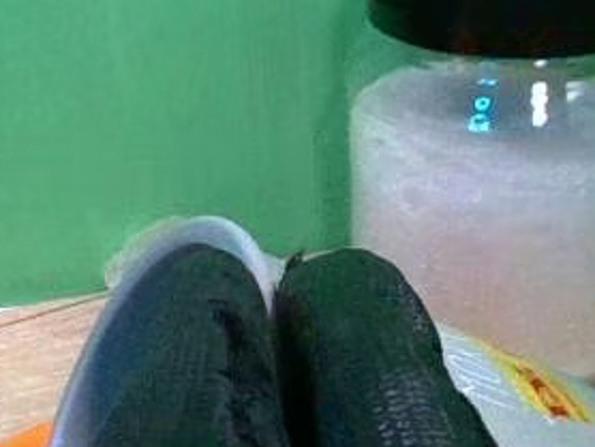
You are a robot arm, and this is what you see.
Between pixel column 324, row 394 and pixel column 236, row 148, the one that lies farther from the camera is pixel column 236, row 148.
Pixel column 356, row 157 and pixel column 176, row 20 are 4 inches apart.
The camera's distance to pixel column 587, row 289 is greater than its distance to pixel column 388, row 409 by 9 inches.
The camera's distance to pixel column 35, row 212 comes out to 14 inches.
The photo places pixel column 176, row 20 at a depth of 13 inches.
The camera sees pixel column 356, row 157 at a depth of 12 inches.
